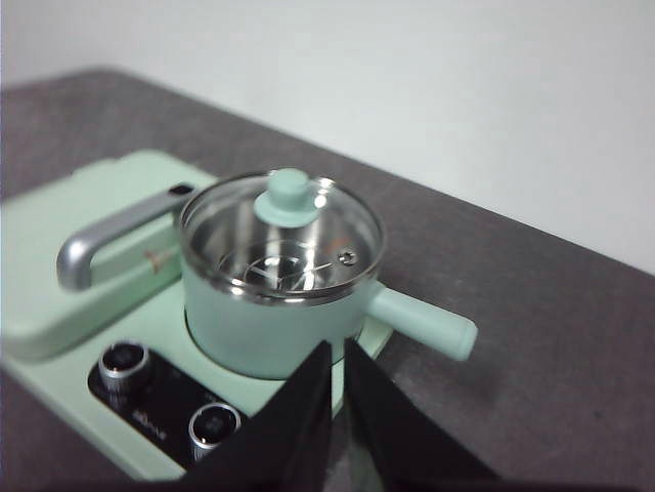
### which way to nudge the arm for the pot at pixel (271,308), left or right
left

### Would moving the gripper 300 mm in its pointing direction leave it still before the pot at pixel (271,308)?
no

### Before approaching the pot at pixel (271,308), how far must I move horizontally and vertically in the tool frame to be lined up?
left 43 mm; down 78 mm

